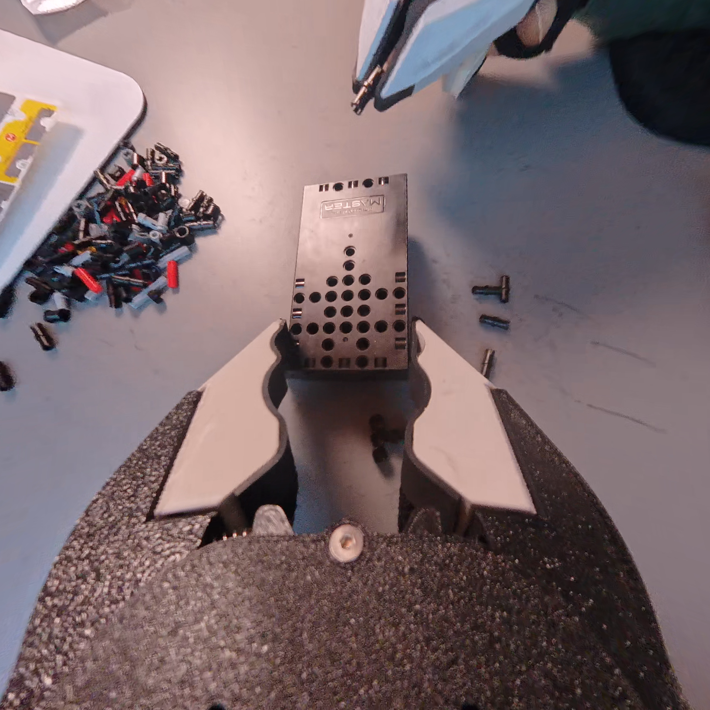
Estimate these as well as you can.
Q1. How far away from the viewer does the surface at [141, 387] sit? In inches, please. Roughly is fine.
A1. around 6 in

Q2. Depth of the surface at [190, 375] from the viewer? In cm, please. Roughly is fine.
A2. around 16 cm

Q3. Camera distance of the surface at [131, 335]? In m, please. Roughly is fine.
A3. around 0.16 m

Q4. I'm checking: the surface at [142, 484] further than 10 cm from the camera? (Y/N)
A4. N

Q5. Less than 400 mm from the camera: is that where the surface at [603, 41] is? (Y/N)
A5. Y

